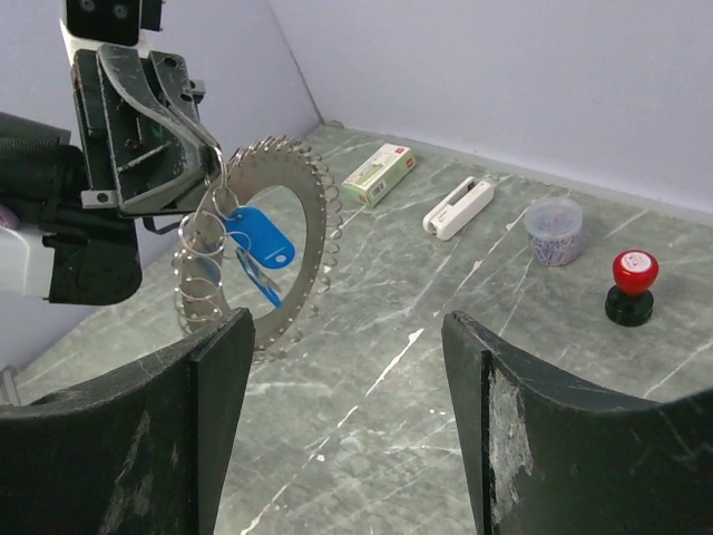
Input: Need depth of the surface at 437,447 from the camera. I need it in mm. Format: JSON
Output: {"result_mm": 410}
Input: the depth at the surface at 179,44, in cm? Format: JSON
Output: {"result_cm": 70.4}
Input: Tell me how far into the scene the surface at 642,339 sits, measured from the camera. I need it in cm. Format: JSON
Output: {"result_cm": 41.4}
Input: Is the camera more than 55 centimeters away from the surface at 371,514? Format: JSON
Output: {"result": false}
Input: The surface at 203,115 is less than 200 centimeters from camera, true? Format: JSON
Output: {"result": true}
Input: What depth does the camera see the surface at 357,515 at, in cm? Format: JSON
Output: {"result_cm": 39.4}
